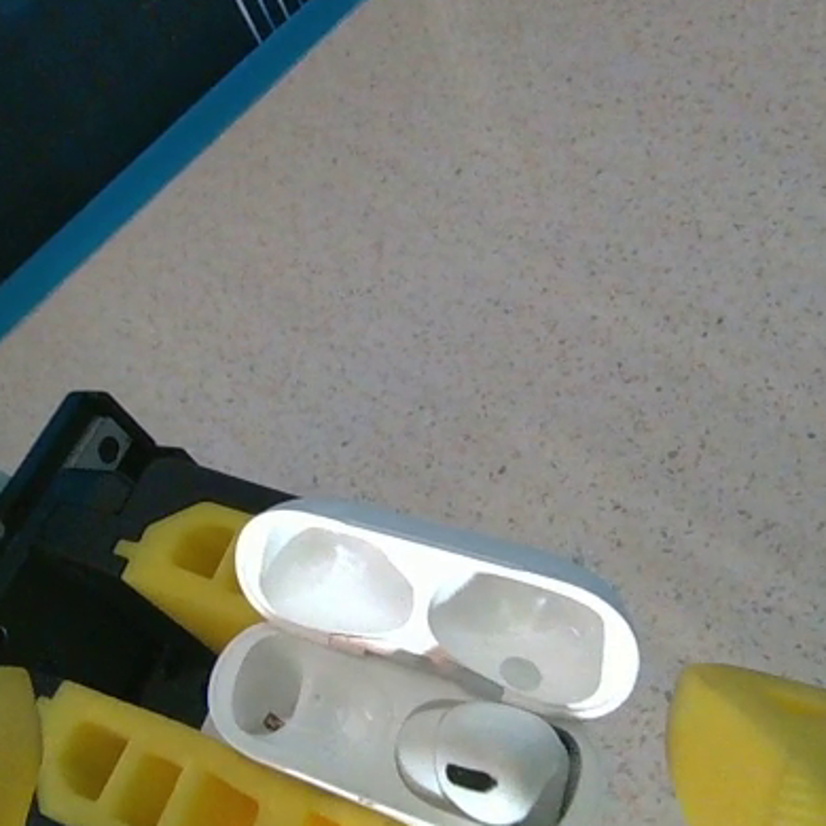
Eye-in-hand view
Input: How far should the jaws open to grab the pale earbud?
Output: 0.6 in
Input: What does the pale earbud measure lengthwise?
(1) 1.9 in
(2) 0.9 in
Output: (2)
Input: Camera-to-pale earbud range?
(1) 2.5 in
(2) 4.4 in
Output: (2)
